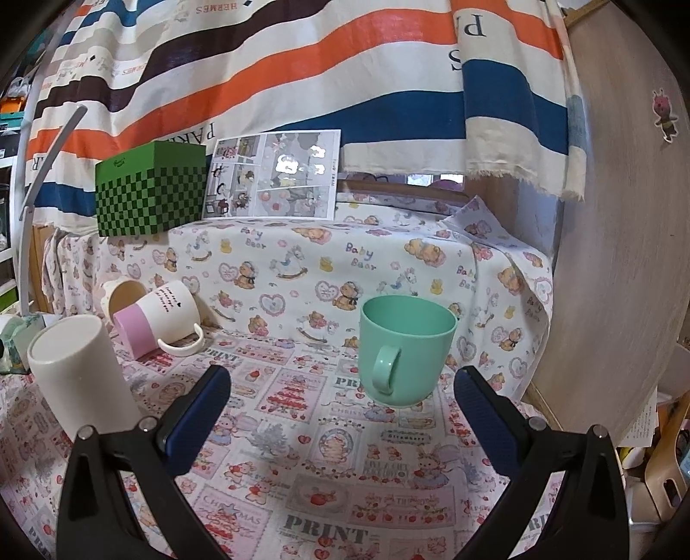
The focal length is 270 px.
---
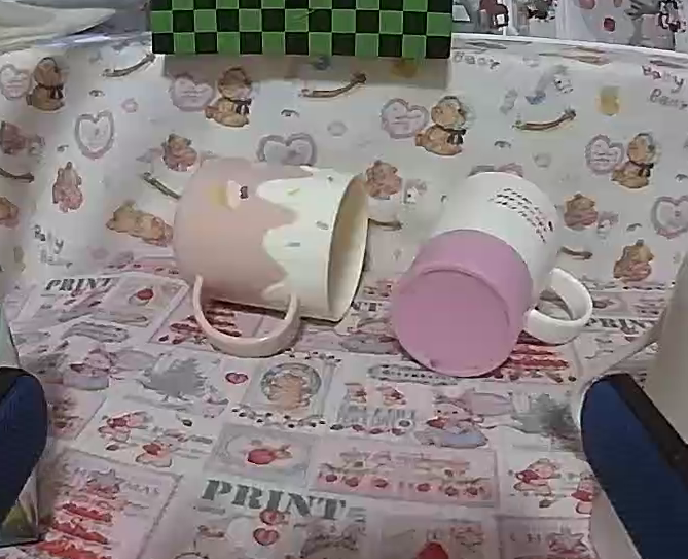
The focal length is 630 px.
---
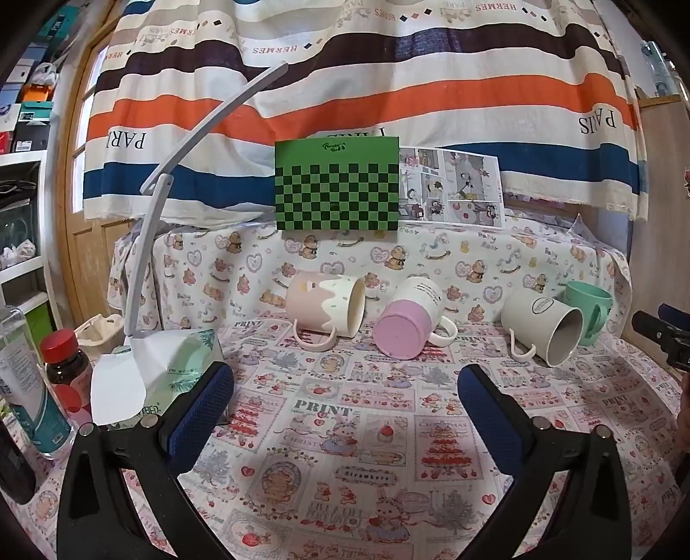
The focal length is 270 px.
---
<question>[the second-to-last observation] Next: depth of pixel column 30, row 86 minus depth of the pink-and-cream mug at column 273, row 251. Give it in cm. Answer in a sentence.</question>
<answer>The front-to-back separation from the pink-and-cream mug at column 273, row 251 back to pixel column 30, row 86 is 5.5 cm.</answer>
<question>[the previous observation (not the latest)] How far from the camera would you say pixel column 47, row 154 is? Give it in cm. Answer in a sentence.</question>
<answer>The picture puts pixel column 47, row 154 at a depth of 39.4 cm.</answer>
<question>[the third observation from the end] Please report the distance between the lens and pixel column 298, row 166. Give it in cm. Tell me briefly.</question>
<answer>The depth of pixel column 298, row 166 is 37.9 cm.</answer>
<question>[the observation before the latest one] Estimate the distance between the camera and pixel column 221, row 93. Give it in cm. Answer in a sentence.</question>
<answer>In camera coordinates, pixel column 221, row 93 has a depth of 37.0 cm.</answer>
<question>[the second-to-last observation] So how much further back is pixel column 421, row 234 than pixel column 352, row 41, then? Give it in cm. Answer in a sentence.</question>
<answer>The extra depth of pixel column 421, row 234 over pixel column 352, row 41 is 6.9 cm.</answer>
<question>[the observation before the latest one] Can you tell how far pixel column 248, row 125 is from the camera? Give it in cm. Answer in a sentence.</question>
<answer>The estimated depth of pixel column 248, row 125 from the camera is 37.6 cm.</answer>
